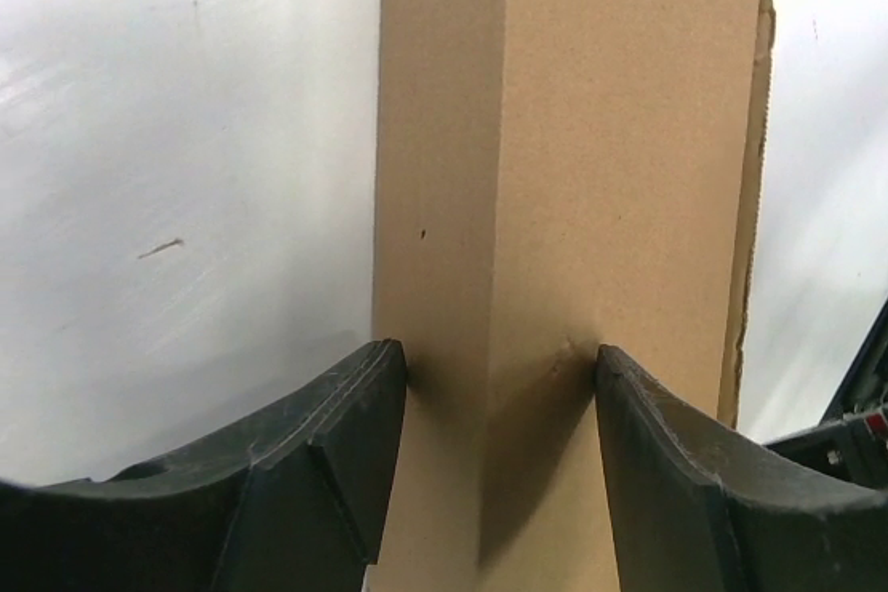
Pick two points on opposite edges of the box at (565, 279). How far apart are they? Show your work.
True size ≈ 10.7 cm
Edges: (376, 274), (748, 284)
Size in pixels = √((748 - 376)² + (284 - 274)²) = 372 px
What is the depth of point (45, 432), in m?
0.120
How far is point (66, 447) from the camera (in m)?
0.122
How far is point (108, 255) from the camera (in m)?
0.123
